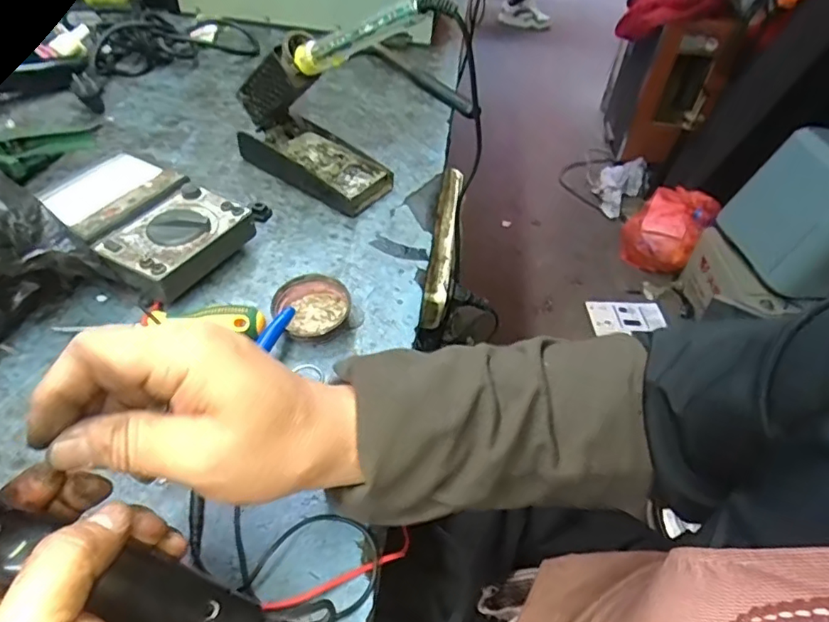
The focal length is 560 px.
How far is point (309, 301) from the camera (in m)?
0.448
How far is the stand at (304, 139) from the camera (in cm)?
55.3
